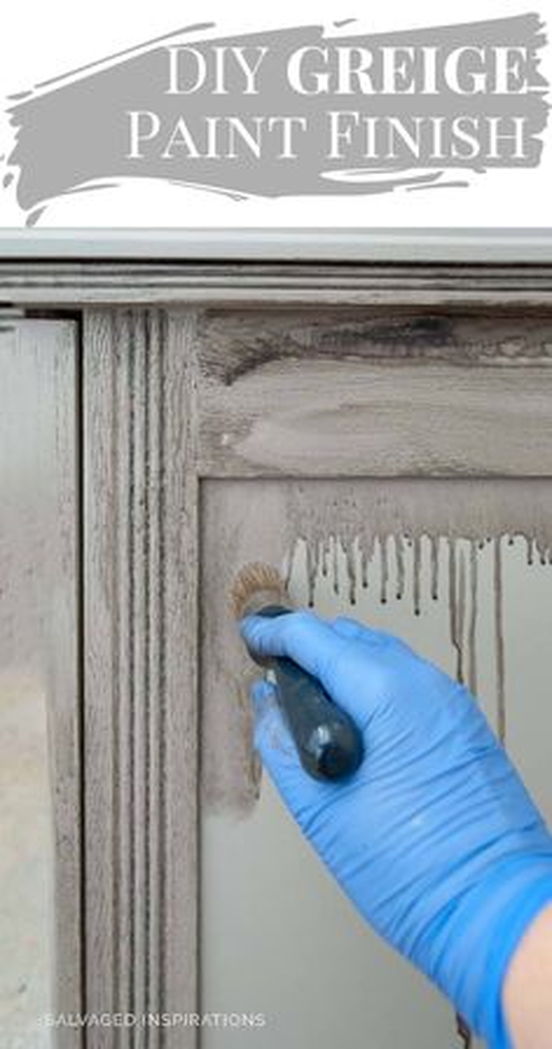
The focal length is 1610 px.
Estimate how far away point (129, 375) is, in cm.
89.1
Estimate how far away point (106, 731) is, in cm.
91.3
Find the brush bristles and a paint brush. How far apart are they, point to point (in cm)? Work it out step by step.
Brush bristles: at (258, 588), depth ~ 91.1 cm
Paint brush: at (298, 687), depth ~ 80.2 cm
Offset in the image plane ~ 4.9 cm
Depth offset = 91.1 - 80.2 = 10.9 cm
Straight-line distance = sqrt(offset in the image plane**2 + depth offset**2) = sqrt(4.9**2 + 10.9**2) = 12.0 cm
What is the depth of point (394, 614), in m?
0.922
